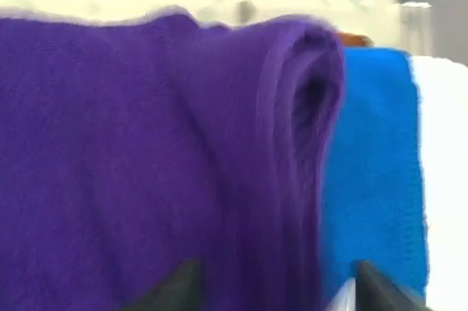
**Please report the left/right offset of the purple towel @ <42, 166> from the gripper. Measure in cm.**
About 7.3 cm left, I think.

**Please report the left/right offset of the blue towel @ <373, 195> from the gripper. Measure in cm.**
About 4.1 cm right, I think.

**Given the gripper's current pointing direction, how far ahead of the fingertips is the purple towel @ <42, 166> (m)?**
Something like 0.030 m.

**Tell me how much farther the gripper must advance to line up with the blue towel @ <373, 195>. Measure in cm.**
6.4 cm from the fingertips.

